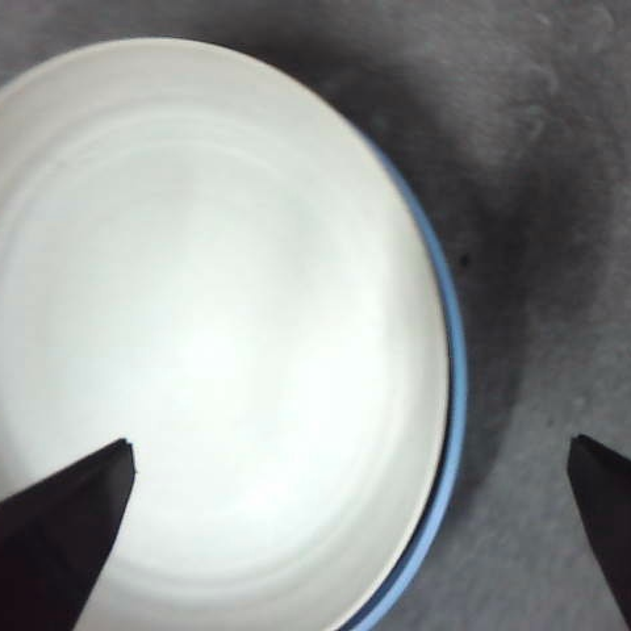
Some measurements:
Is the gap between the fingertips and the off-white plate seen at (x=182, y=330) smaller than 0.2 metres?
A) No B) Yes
B) Yes
